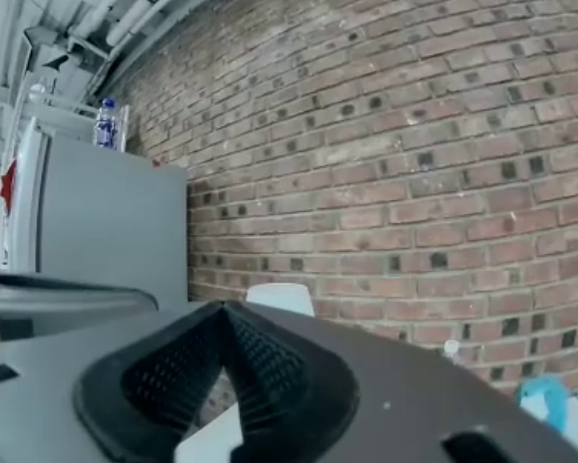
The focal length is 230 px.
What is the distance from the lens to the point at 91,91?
1.260m

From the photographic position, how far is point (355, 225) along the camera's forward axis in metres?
0.622

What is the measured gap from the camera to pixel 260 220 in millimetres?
740

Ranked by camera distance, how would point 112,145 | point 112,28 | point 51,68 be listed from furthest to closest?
point 112,28
point 51,68
point 112,145

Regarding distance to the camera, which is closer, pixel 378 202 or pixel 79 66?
pixel 378 202

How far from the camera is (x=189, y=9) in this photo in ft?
2.927

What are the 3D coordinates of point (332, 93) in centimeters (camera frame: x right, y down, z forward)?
(14.6, -39.7, 62.2)

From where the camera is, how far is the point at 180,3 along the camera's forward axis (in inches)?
35.83

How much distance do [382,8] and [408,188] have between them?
1.842 feet

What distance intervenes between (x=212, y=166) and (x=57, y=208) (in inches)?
21.79

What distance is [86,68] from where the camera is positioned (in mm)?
1085

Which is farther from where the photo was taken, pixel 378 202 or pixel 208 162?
pixel 208 162

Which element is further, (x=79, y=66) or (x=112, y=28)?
(x=79, y=66)

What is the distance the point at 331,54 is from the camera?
2.008 feet

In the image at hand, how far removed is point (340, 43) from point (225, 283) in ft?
2.905

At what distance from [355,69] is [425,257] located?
0.534m

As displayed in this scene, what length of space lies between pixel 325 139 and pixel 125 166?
60.2cm

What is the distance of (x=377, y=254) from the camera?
1.979 ft

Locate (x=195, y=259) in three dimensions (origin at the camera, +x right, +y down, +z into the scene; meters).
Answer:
(-0.357, 0.117, 0.866)

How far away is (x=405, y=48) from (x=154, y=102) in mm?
1203

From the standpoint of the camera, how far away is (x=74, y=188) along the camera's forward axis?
16.51 inches

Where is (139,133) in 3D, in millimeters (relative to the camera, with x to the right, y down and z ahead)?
(-851, -557, 1069)

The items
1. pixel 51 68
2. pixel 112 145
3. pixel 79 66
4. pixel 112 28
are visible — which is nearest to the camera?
pixel 112 145
